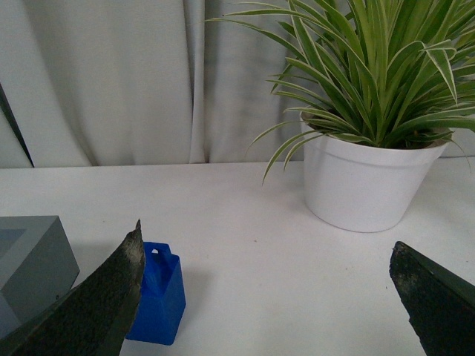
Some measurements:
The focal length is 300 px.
Q: What is the depth gap between the gripper fingertips and the green plant, along the approach direction only? Report lengths in mm. Format: JSON
A: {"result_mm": 244}
Q: How far is the green plant laterally from where the fingertips are? Report lengths in mm. Format: JSON Positive means left.
A: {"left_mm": -142}
